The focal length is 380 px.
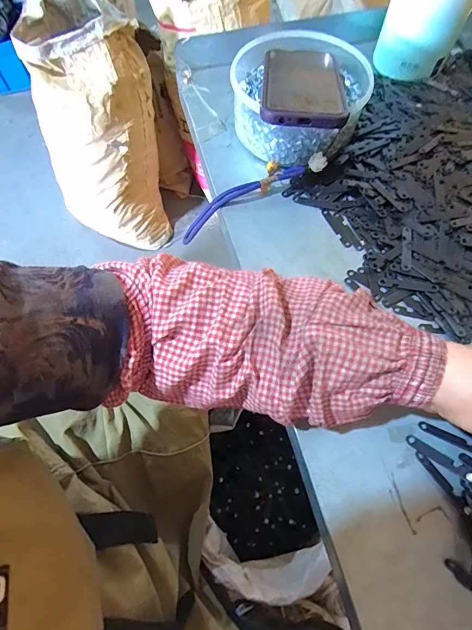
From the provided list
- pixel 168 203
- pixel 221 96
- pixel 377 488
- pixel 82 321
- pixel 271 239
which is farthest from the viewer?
pixel 168 203

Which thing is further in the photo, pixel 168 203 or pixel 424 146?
pixel 168 203

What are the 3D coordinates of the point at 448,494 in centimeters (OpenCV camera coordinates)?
(16.0, 13.5, 28.8)

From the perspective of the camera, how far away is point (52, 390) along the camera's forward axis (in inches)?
9.23

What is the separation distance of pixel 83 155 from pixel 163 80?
1.595 ft

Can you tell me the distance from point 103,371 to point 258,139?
308 mm

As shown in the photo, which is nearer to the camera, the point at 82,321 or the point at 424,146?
the point at 82,321

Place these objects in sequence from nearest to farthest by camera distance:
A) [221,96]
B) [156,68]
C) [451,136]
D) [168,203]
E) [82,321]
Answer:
[82,321], [451,136], [221,96], [156,68], [168,203]

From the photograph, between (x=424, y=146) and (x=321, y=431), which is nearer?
(x=321, y=431)

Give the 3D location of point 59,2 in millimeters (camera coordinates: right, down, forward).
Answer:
(-540, -952, 1161)

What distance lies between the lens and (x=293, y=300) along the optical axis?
28.4 cm

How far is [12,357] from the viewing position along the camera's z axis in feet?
0.671

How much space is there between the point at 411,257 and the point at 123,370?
0.933 feet

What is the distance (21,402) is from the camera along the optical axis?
22.3cm

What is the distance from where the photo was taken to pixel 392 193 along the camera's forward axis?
40.1cm

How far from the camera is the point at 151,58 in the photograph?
4.299 ft

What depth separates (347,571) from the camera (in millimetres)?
266

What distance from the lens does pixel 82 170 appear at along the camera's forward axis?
3.912 ft

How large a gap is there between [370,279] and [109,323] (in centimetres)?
24.6

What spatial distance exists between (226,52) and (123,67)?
0.656m

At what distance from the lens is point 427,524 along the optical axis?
279 mm

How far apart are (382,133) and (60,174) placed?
1.213 meters

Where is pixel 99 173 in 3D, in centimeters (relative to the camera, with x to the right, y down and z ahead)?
(-41.6, -43.1, 116.3)
